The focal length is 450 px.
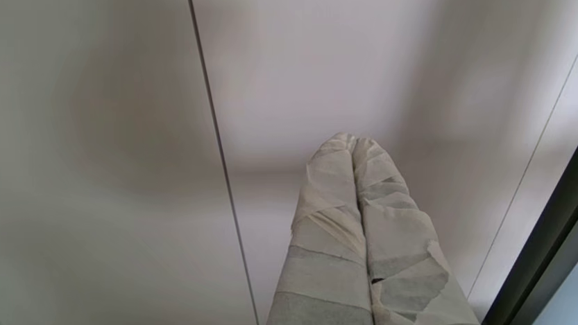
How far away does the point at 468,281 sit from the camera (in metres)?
0.930

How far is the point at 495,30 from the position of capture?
52.7cm

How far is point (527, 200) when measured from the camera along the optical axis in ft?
2.486

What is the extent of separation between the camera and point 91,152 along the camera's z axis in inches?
23.89

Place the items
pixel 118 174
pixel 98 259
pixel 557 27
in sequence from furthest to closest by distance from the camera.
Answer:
pixel 98 259
pixel 118 174
pixel 557 27

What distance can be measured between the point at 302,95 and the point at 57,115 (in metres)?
0.297

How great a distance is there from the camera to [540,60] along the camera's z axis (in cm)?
56.1

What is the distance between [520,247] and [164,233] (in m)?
0.661

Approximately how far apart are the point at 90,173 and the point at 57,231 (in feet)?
0.469

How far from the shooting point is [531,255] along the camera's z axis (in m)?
0.887

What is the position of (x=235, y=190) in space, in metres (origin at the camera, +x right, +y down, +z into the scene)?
(-0.084, 0.041, 0.685)

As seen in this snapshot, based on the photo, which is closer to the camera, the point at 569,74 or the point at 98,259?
the point at 569,74

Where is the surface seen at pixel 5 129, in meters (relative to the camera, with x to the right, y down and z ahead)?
(-0.347, -0.040, 0.568)

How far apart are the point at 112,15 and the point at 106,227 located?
0.358 m

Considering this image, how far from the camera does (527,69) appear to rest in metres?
0.569

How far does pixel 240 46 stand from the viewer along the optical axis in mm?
519

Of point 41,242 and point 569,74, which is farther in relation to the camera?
point 41,242

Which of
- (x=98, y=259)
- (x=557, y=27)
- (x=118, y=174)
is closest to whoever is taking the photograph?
(x=557, y=27)

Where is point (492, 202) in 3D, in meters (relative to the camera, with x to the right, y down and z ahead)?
(0.339, 0.068, 0.753)

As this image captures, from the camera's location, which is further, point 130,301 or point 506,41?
point 130,301

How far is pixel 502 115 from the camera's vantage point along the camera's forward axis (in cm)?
61.9

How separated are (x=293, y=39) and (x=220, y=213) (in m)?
0.321

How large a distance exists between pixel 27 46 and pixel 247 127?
25.7 cm
